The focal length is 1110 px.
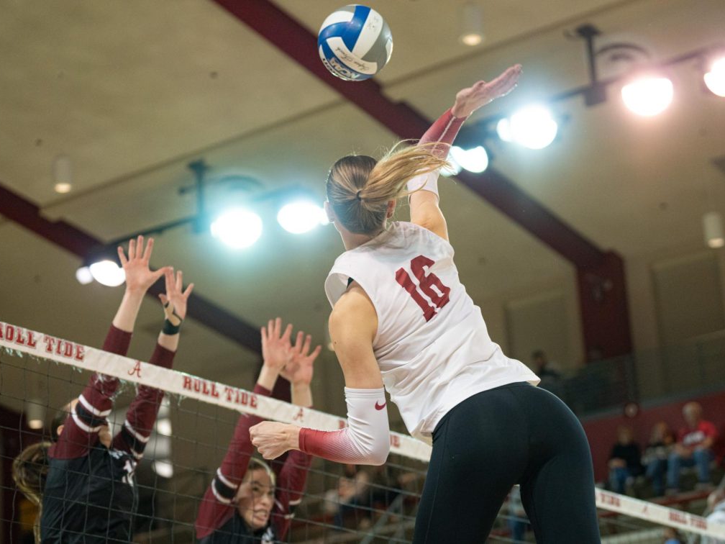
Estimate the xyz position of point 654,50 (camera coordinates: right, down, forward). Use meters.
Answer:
(3.62, -2.75, 13.82)

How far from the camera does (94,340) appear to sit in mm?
20265

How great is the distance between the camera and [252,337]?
21461mm

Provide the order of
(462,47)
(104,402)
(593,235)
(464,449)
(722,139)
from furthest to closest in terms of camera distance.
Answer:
(593,235) > (722,139) > (462,47) > (104,402) > (464,449)

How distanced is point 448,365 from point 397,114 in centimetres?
1173

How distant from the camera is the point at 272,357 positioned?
581cm

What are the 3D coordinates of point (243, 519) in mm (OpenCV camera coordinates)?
(-582, 1208, 5419)

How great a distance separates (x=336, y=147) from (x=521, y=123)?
326 centimetres

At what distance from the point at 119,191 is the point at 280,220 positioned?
9.18 ft

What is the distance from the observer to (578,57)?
1400 centimetres

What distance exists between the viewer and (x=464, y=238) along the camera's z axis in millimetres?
18898

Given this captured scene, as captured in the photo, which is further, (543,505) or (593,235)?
(593,235)

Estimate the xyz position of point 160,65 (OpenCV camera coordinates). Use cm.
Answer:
(-245, -250, 1341)

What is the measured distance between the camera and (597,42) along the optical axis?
44.7 ft

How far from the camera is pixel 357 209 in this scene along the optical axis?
315cm

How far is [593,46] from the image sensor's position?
13583 millimetres

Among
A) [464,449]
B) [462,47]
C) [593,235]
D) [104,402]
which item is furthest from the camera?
[593,235]

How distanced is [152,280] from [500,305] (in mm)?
17033

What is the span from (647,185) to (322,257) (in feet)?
18.0

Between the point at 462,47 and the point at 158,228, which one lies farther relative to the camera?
the point at 158,228

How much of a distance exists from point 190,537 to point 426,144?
16.9m

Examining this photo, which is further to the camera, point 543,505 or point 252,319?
point 252,319

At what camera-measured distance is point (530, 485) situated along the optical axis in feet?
9.75
